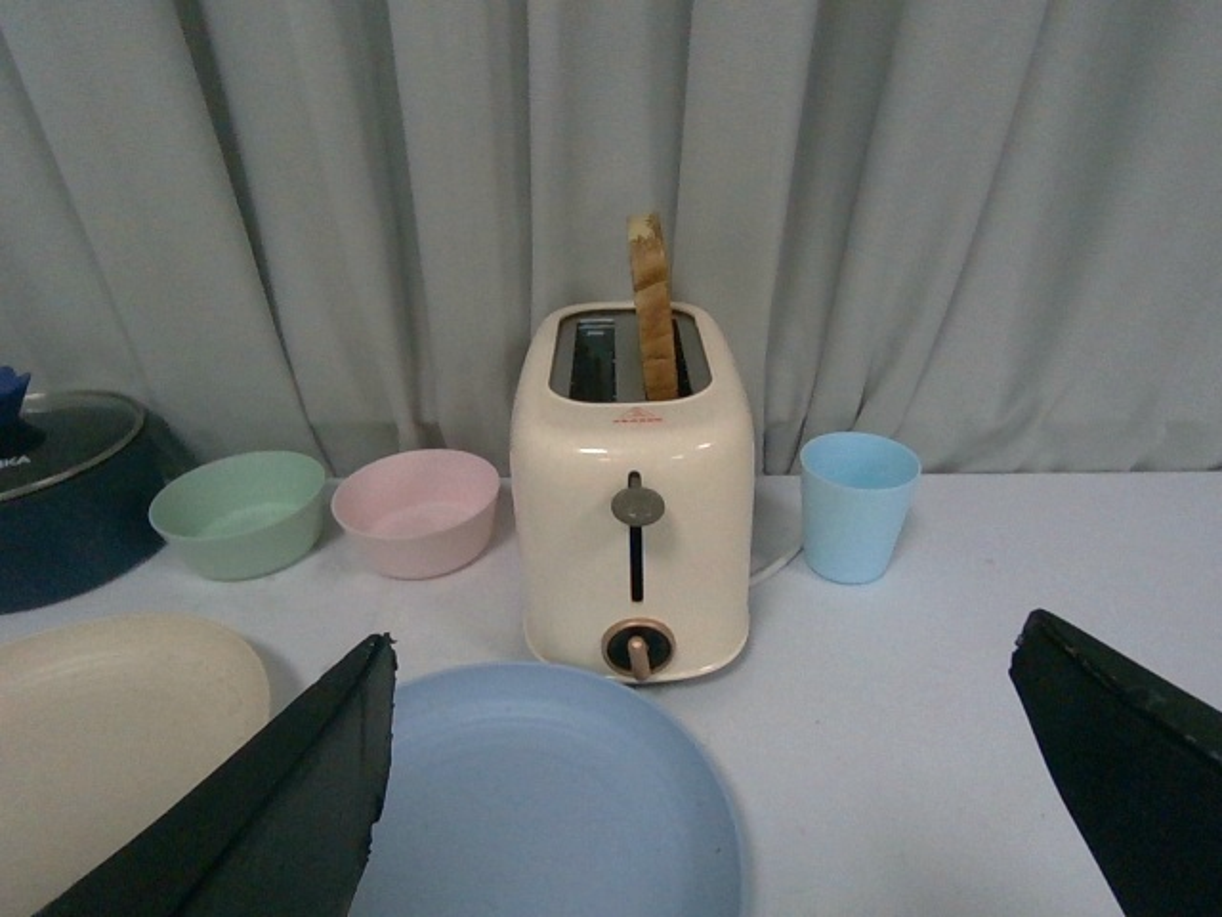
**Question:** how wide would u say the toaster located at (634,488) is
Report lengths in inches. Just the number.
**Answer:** 4.9

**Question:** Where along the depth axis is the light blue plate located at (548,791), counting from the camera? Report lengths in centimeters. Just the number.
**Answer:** 37.8

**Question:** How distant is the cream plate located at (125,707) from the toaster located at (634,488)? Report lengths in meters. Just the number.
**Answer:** 0.322

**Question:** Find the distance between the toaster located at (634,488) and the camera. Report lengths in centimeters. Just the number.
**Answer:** 35.9

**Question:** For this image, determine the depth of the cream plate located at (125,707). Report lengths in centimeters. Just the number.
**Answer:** 42.9

